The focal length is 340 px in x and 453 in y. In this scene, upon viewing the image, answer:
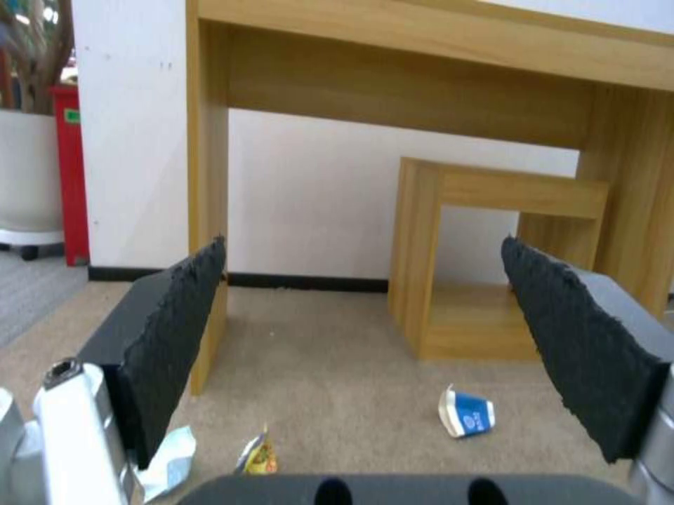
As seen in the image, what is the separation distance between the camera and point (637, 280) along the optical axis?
1031mm

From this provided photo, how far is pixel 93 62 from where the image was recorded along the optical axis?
123.1 cm

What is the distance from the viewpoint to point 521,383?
102.1cm

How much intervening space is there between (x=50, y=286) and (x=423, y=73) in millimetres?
1487

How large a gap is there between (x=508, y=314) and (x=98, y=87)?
1646 mm

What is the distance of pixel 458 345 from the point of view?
1.10 meters

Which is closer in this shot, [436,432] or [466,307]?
[436,432]

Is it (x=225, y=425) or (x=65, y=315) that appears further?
(x=65, y=315)

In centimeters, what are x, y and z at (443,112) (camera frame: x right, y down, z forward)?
(36.3, -35.7, 114.4)

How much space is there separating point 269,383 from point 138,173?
873 mm

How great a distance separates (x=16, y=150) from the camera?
4.476 ft

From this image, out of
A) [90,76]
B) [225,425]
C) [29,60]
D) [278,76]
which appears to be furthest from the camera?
[29,60]

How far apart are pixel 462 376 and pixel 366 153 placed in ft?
2.54

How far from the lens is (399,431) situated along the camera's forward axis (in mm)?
804

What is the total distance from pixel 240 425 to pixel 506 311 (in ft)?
3.25

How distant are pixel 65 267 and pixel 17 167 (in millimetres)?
350

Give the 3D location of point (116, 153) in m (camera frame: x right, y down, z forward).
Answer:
(-0.851, -0.284, 1.290)

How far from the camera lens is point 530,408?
0.92 meters

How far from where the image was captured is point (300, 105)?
108.8 cm

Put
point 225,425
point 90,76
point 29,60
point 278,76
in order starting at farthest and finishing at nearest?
1. point 29,60
2. point 90,76
3. point 278,76
4. point 225,425

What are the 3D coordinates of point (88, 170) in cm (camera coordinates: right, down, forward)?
(-95.7, -23.7, 128.5)

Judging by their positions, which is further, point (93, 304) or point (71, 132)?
point (71, 132)

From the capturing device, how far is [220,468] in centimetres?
66.8
